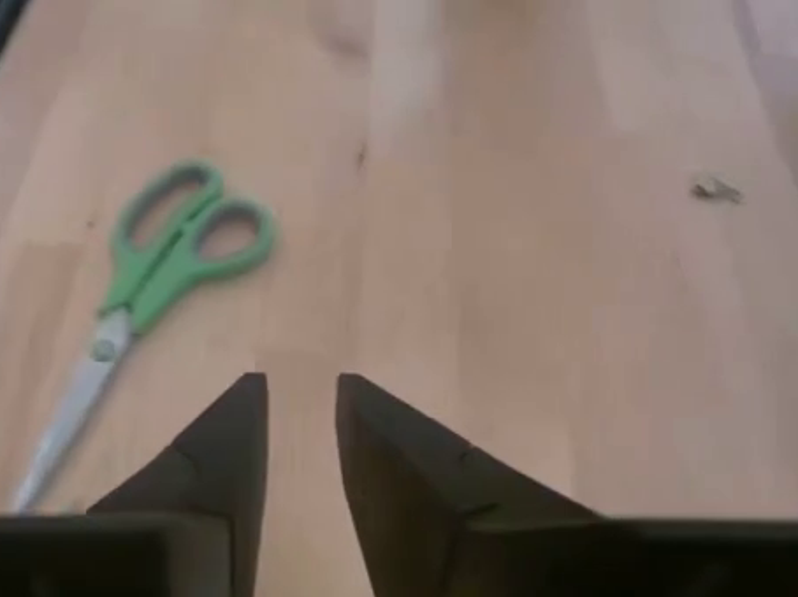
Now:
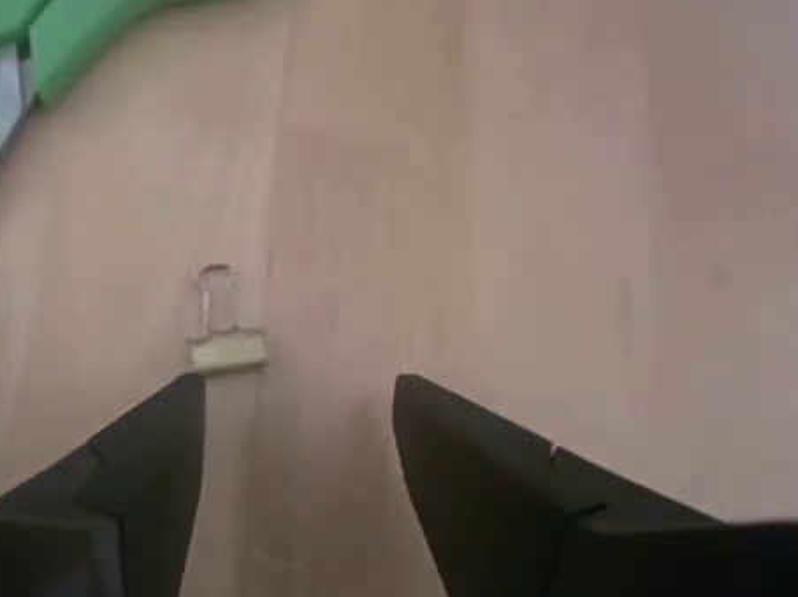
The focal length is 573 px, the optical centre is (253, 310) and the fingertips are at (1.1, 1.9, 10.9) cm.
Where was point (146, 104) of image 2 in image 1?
[189, 336]
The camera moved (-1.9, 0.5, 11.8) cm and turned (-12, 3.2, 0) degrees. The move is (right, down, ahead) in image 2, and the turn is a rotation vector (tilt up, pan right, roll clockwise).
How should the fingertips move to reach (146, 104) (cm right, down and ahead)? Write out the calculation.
Match in image 1: (189, 336)
Lens distortion: small
With the camera's turn undone = (189, 336) rotated by (12, -3.2, 0) degrees = (155, 215)
Shift in y = 215 - 104 = 111 px
Pixels from centre = 215 - 310 = -95 px
Depth = (focal length * move down - pixels from centre * move ahead) / shift = (573 * 0.5 - (-95) * 11.8) / 111 = (286.5 - (-1121)) / 111 = 1407.5 / 111 = 12.7 cm
Right of the camera = (x - centre x) * depth / focal length = (146 - 253) * 12.7 / 573 = -2.4 cm
Down from the camera = (y - centre y) * depth / focal length = (104 - 310) * 12.7 / 573 = -4.6 cm
Offset = (right, down, depth) - fingertips = (-2.4, -4.6, 12.7) - (1.1, 1.9, 10.9) = (-3.5, -6.5, 1.8) cm
Would closing now pinch that exact spot? no
